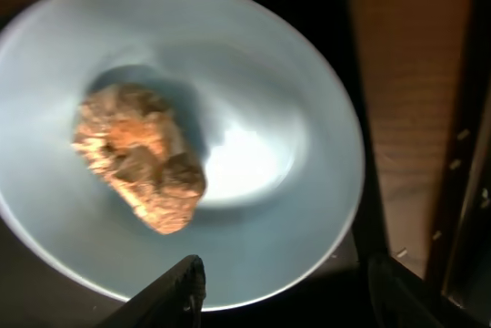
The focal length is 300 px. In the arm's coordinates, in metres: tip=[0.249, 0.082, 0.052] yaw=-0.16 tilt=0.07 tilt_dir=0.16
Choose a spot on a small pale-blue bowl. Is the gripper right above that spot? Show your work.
Small pale-blue bowl: at (267, 137)
Spot straight below the gripper: (278, 190)
Gap right in the picture ≈ -0.005 m
Gap up in the picture ≈ 0.026 m
Picture right, in the arm's axes = (cos(yaw), sin(yaw)) = (cos(-0.16), sin(-0.16)) = (0.987, -0.159)
Picture up, in the arm's axes = (-sin(yaw), cos(yaw)) = (0.159, 0.987)
Move = gap right × picture right + gap up × picture up = -0.005 × (0.987, -0.159) + 0.026 × (0.159, 0.987) = (-0.001, 0.026) m
Goal = tip + move = (0.249, 0.082) + (-0.001, 0.026) = (0.248, 0.108) m
Length of the move = √((-0.001)² + 0.026²) = 0.026 m
Lined up (within 0.02 m)? 0.026 ≥ 0.02, so no
